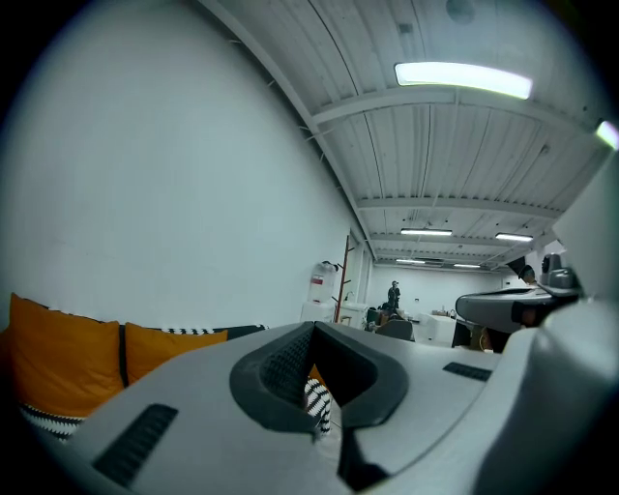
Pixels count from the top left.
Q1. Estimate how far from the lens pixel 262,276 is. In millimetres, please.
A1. Approximately 1149 millimeters.

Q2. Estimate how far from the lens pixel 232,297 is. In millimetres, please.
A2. Approximately 912 millimeters.

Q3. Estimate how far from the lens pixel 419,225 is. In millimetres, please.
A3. Approximately 3361 millimeters.

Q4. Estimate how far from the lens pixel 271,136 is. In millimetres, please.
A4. Approximately 1148 millimeters.

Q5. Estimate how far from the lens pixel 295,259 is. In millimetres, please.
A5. Approximately 1530 millimeters.

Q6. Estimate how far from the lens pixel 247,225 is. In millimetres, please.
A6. Approximately 1018 millimeters.

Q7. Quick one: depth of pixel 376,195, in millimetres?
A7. Pixel 376,195 sits about 2738 millimeters away.

